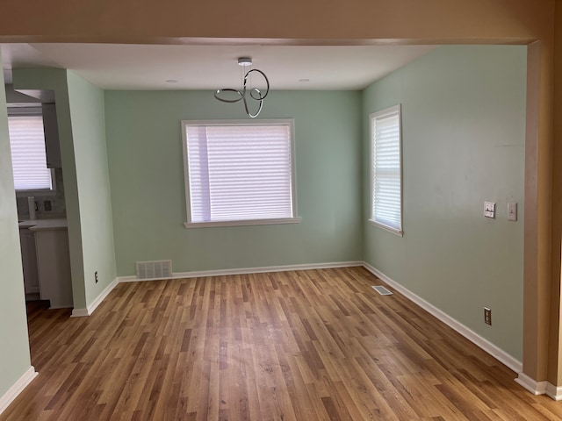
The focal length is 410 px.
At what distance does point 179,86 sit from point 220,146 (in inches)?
36.2

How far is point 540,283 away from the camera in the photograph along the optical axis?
2479 mm

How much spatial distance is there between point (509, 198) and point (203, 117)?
3.81 metres

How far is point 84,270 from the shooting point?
419cm

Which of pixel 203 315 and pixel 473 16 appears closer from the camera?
pixel 473 16

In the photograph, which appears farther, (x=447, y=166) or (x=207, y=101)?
(x=207, y=101)

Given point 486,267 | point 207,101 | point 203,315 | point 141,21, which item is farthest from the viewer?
point 207,101

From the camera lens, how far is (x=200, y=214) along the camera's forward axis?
5535 millimetres

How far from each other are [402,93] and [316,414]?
3285 mm

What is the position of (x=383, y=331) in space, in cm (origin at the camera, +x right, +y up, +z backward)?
(90, -106, -359)

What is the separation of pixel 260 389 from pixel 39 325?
2.52 metres

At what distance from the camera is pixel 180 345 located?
3420mm

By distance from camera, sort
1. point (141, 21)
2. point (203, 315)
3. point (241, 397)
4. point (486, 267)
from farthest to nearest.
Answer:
point (203, 315) → point (486, 267) → point (241, 397) → point (141, 21)

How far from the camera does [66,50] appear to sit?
3.33 metres

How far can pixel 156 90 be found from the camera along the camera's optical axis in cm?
524

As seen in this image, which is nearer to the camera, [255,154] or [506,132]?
[506,132]

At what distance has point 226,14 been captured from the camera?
2146 mm

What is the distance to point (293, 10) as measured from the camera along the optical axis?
2.19m

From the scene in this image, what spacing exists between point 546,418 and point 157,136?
4805 mm

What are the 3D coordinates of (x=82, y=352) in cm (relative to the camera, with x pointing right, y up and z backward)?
(-162, -116, -335)

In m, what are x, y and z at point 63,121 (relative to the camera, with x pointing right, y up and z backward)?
(-2.10, 0.86, -3.96)

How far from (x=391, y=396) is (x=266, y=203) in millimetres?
3419

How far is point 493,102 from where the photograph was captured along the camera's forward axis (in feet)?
9.68
